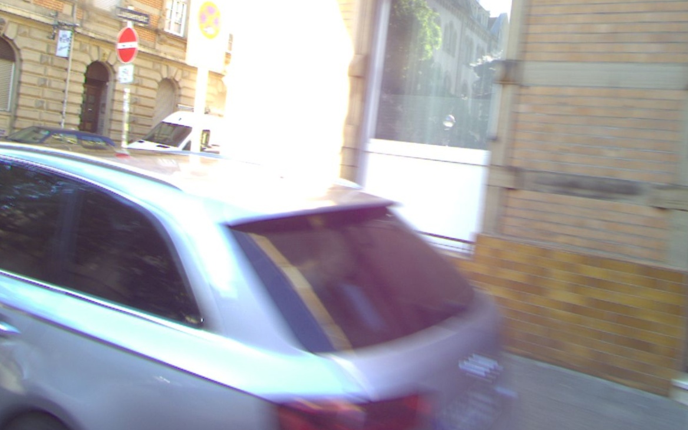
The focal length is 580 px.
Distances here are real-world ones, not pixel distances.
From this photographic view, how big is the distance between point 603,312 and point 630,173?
3.47 ft

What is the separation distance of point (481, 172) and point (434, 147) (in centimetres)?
72

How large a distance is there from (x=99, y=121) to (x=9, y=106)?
350 centimetres

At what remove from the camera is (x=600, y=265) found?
4.54 m

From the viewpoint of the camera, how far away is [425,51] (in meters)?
6.03

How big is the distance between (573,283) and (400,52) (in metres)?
3.00

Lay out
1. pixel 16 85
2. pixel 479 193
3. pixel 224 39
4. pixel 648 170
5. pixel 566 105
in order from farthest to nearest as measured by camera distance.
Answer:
pixel 16 85 > pixel 224 39 > pixel 479 193 > pixel 566 105 > pixel 648 170

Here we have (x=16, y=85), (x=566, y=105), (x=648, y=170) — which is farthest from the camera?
(x=16, y=85)

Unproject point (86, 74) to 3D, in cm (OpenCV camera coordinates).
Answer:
(-887, -471, 1997)

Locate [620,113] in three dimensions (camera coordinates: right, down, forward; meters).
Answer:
(2.18, -0.77, 4.52)

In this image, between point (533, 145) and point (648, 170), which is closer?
point (648, 170)

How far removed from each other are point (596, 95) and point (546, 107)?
0.40m

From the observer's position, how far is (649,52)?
14.5 ft

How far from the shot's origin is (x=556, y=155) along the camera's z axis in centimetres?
481

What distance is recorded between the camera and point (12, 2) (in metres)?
17.0

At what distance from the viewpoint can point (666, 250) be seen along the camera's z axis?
437 cm

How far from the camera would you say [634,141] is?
447cm

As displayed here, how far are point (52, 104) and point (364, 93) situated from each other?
16119 mm

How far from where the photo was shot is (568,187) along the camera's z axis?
476 cm

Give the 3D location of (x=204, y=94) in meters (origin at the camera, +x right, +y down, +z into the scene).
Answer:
(-5.86, -4.87, 24.21)

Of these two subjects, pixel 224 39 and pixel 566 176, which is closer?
pixel 566 176

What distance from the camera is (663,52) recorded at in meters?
4.37

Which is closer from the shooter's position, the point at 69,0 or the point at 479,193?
the point at 479,193
